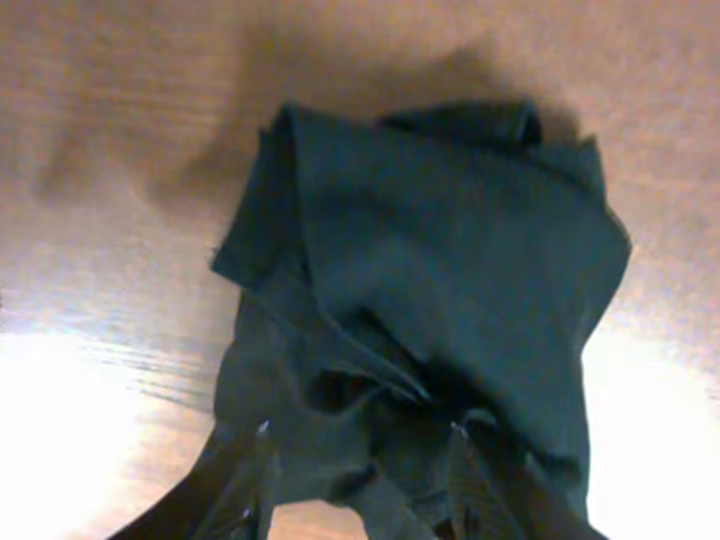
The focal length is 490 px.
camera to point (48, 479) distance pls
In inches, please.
Around 12.7 in.
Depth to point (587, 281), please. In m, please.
Around 0.241 m.
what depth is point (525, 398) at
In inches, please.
Around 9.3 in.
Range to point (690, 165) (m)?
Around 0.247 m.
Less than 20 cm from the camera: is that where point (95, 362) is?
No.
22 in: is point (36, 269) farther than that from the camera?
No.
